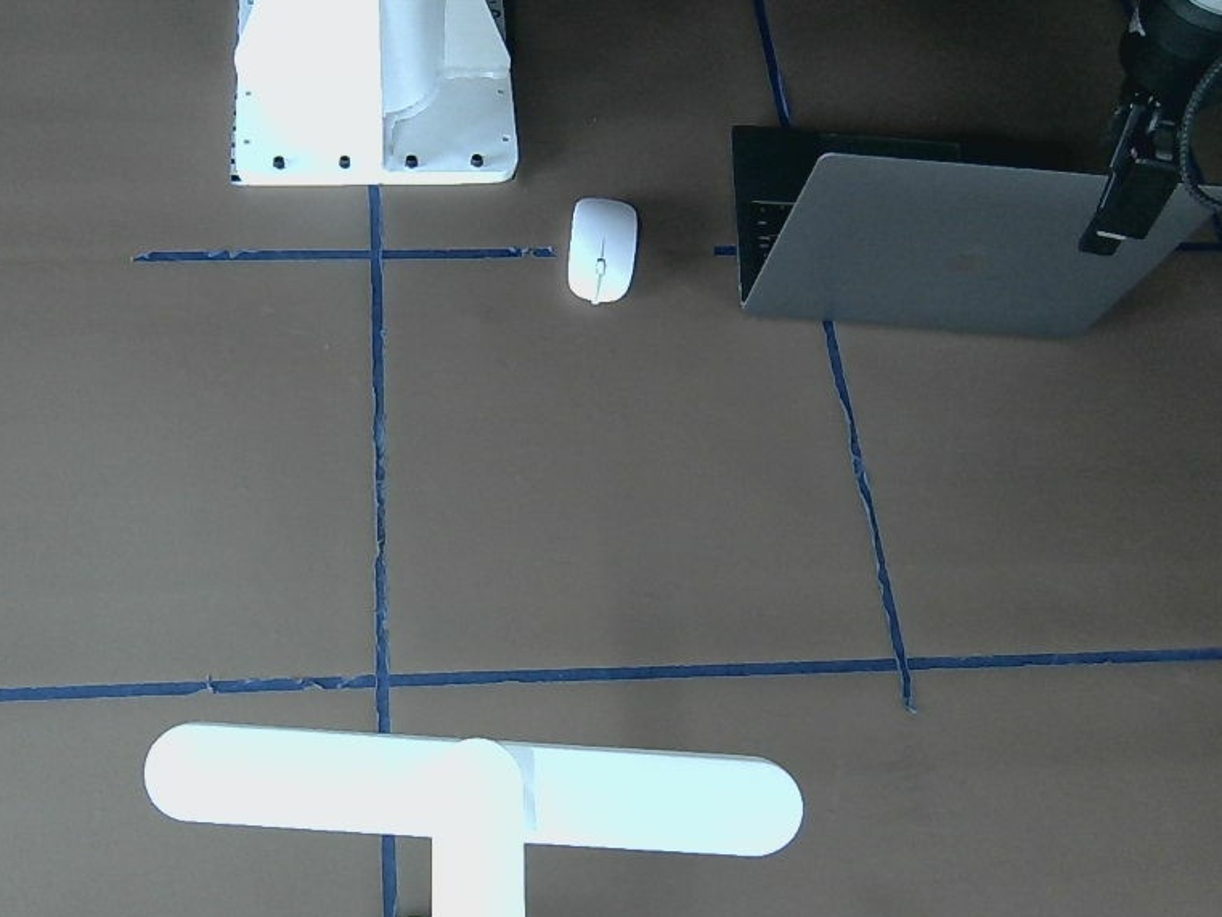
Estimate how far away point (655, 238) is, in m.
1.014
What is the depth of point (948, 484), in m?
0.929
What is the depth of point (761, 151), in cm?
106.3
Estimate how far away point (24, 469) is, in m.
0.890
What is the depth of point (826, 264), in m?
0.901
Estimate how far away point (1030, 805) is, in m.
0.816
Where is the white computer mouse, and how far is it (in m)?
(601, 267), 0.973 m
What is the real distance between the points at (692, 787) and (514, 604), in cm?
40.9
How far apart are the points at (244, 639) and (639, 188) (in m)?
0.563
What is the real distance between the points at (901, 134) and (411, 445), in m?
0.593
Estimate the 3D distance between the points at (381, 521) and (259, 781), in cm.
44.0
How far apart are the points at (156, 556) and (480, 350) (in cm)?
32.5
